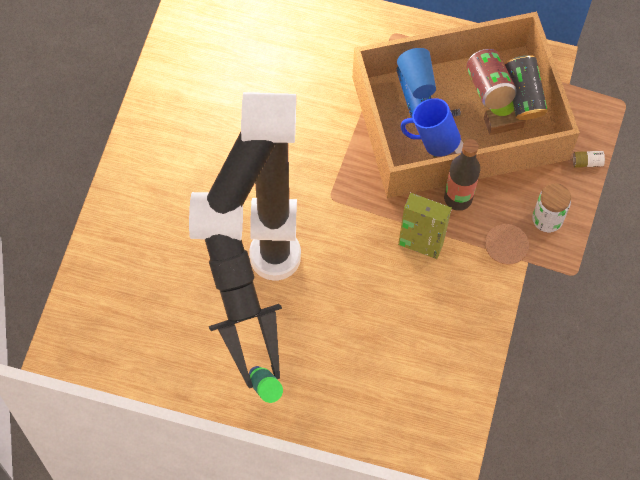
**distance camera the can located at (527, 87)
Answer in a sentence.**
In this image, the depth of the can located at (527, 87) is roughly 2.89 meters.

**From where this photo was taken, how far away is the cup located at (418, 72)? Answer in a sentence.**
The cup located at (418, 72) appears at a camera distance of 2.89 meters.

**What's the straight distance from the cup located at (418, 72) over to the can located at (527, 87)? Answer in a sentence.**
The vector from the cup located at (418, 72) to the can located at (527, 87) has a length of 0.23 meters.

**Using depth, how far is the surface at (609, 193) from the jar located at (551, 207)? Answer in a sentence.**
In the real scene, the surface at (609, 193) and the jar located at (551, 207) are separated by 1.11 meters, point to point.

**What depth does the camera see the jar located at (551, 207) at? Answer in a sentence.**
The estimated depth of the jar located at (551, 207) from the camera is 2.82 meters.

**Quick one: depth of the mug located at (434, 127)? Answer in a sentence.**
Looking through the camera, the mug located at (434, 127) is about 2.85 meters away.

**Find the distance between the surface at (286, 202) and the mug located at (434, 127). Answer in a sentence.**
Measured point to point, the surface at (286, 202) and the mug located at (434, 127) are 0.42 meters apart.

